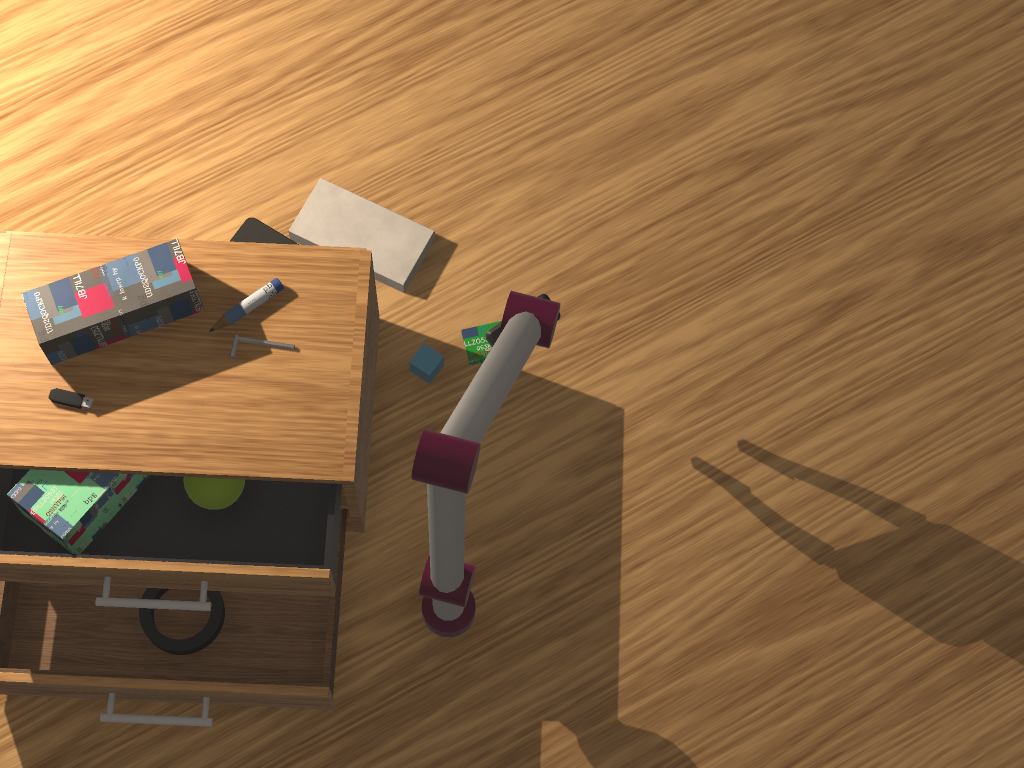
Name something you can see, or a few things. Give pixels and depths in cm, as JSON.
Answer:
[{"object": "plug", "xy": [70, 398], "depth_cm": 217.5}]

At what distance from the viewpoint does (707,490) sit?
7.861 feet

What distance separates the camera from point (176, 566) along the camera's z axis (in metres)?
2.131

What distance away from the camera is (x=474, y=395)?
1849mm

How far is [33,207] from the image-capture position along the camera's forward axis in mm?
2520

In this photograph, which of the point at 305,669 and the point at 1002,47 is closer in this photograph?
the point at 305,669

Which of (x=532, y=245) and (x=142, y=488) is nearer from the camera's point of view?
(x=142, y=488)

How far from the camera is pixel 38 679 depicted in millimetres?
2185

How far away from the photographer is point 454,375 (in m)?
2.446

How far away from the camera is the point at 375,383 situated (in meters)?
2.439

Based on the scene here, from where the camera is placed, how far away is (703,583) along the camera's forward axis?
235.1 cm

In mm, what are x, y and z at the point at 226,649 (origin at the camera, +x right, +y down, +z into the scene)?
(-364, 338, 2290)

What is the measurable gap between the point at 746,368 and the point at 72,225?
95.8cm

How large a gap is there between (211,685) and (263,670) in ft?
0.351

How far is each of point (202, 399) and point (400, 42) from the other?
0.711 m

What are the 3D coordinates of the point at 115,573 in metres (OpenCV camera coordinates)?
(-0.474, 0.227, 2.149)

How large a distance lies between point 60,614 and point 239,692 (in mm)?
284

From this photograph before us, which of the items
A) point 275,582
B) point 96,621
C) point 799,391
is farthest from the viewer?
point 799,391
